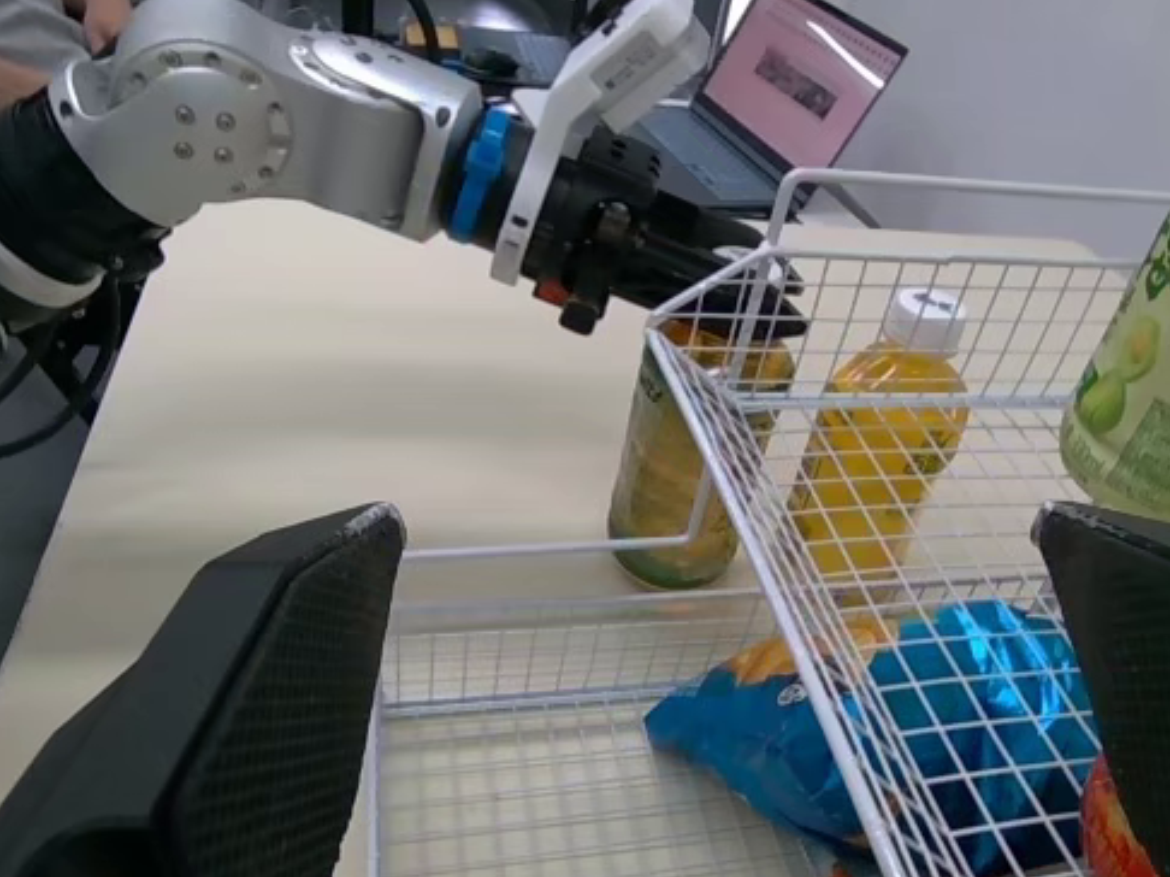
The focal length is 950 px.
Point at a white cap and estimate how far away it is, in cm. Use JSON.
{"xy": [925, 321], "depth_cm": 35.3}
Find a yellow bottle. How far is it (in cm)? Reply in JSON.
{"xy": [872, 463], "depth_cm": 36.7}
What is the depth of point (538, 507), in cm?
46.4
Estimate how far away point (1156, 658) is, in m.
0.08
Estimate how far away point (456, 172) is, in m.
0.33
